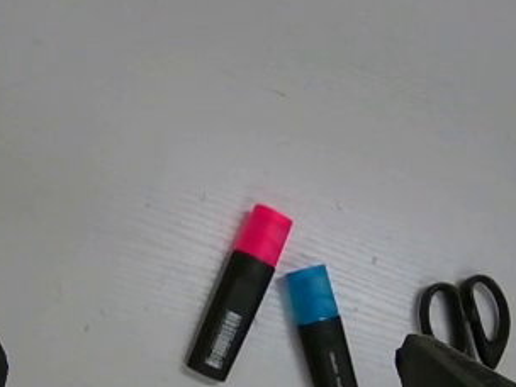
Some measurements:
Operator: If a robot mixed up left and right and fetched what it thought was the left one of the black-handled scissors @ column 465, row 325 and the blue-capped highlighter @ column 318, row 321 in this image, which would it bring, the black-handled scissors @ column 465, row 325 or the blue-capped highlighter @ column 318, row 321?
Robot: the black-handled scissors
Operator: If a tape measure were stretched from the blue-capped highlighter @ column 318, row 321 to the black-handled scissors @ column 465, row 325, which way would it unroll in the image, right or left?
Robot: right
Operator: Once the picture is rotated 180 degrees, which would have the smaller top-origin y pixel value, the black-handled scissors @ column 465, row 325 or the pink-capped highlighter @ column 253, row 258?
Robot: the black-handled scissors
